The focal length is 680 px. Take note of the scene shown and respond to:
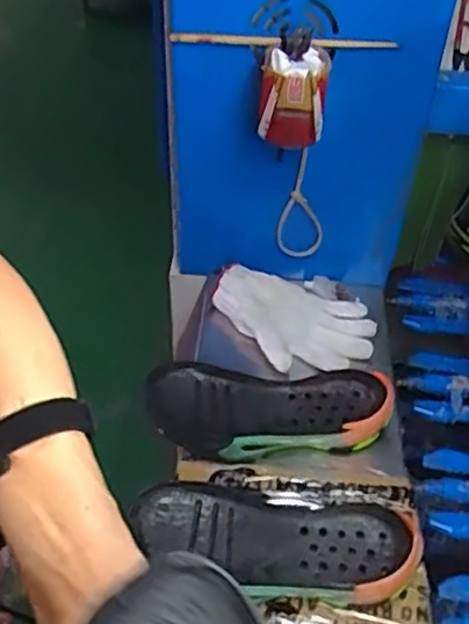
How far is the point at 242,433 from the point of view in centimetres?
71.8

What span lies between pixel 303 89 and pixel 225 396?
1.101 feet

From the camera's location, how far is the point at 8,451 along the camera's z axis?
38.8cm

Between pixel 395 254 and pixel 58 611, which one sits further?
pixel 395 254

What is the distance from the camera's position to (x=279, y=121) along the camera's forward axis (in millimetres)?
661

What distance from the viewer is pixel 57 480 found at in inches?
14.93

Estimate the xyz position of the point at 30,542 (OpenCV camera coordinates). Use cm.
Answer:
(-10.5, 11.8, 37.3)

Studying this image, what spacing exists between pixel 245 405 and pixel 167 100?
348mm

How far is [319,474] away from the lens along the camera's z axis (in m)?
0.711

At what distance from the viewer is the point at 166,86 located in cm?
74.6

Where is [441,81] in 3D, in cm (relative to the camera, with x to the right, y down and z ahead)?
(22.2, -24.7, 70.0)

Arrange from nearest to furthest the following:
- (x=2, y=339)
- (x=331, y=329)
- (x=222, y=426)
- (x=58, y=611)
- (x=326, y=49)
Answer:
1. (x=58, y=611)
2. (x=2, y=339)
3. (x=326, y=49)
4. (x=222, y=426)
5. (x=331, y=329)

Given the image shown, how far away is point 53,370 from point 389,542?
0.376 metres

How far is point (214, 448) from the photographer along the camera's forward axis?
708 millimetres

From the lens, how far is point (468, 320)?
896mm

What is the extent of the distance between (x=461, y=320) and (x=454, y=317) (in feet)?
0.033

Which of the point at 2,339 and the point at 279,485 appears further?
the point at 279,485

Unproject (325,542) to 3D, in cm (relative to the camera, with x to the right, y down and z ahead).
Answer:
(8.4, 20.9, 64.2)

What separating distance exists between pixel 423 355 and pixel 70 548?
1.906ft

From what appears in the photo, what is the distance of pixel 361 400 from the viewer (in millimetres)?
750

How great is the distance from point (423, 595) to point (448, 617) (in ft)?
0.150

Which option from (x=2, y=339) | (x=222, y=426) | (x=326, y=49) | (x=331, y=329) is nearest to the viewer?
(x=2, y=339)

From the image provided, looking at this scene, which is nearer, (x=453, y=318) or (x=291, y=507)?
(x=291, y=507)
